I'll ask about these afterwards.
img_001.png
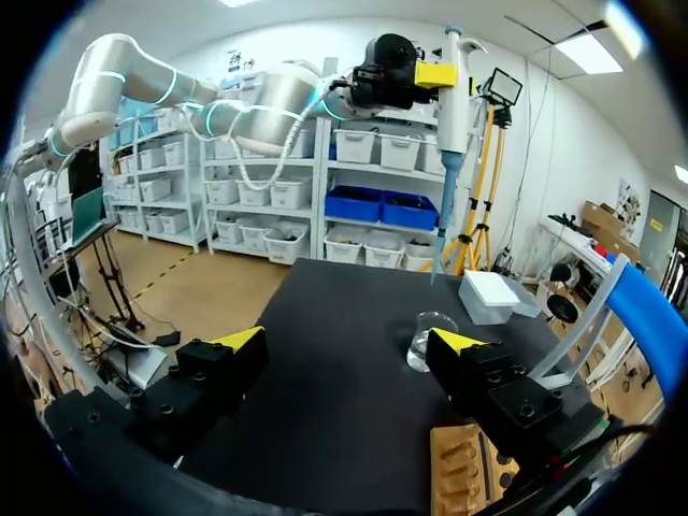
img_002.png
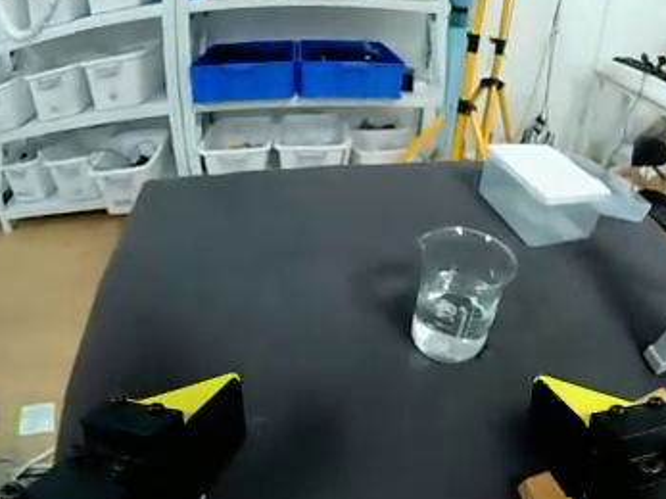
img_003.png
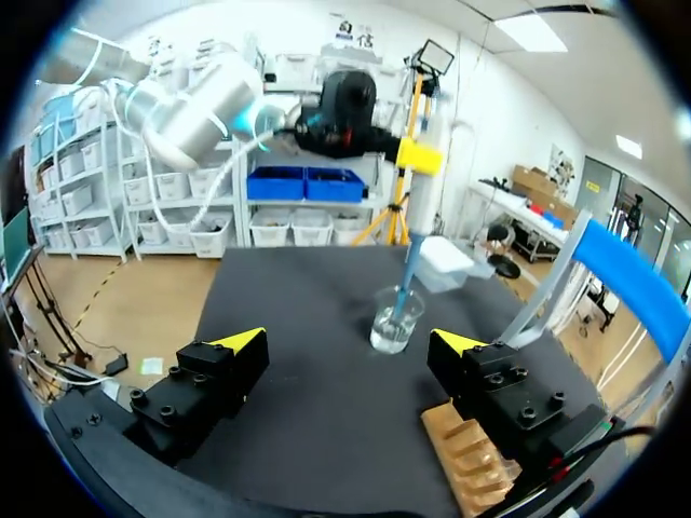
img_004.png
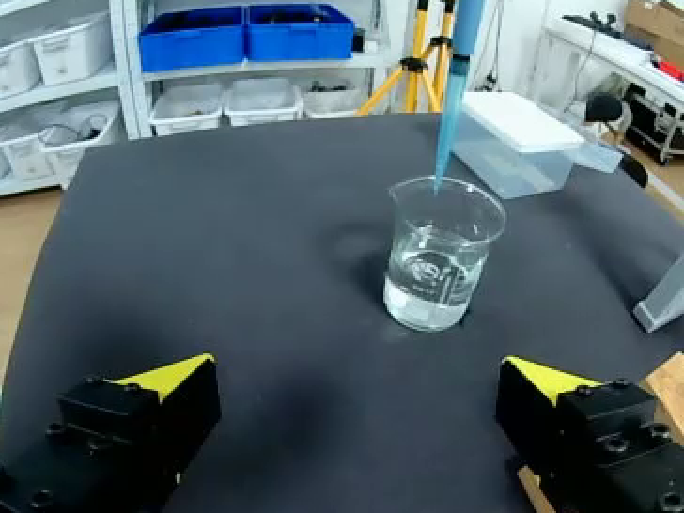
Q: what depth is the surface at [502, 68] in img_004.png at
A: 2.26 m from the camera.
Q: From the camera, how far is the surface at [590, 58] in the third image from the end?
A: The depth is 2.05 m.
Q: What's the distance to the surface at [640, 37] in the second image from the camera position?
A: About 1.94 m from the camera.
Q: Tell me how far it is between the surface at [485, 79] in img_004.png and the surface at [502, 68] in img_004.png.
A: Just about 0.21 m.
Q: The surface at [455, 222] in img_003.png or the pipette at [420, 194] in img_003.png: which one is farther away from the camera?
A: The surface at [455, 222] in img_003.png is the more distant one.
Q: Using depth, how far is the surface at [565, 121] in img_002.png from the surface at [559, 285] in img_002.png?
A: My estimate is 2.55 m.
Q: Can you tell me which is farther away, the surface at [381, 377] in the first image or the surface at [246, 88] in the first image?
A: That's the surface at [246, 88] in the first image.
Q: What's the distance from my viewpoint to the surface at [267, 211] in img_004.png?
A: I'd estimate 0.34 m.
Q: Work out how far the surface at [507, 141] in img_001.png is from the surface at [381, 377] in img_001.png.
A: About 2.48 m.
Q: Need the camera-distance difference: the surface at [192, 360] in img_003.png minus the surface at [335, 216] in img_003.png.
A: About -2.07 m.
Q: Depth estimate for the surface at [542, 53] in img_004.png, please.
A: Somewhere near 2.05 m.
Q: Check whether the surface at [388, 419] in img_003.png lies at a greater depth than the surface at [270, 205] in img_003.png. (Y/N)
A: N
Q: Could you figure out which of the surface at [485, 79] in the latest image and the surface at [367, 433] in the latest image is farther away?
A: That would be the surface at [485, 79] in the latest image.
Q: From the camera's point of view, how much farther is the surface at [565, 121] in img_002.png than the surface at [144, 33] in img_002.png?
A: The surface at [565, 121] in img_002.png is 0.63 m farther back.
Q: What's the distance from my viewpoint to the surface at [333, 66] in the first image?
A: 1.25 m or so.
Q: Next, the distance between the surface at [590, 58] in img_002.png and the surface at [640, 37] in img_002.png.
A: I get 0.53 m.
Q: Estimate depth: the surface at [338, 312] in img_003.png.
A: It's about 0.38 m away.
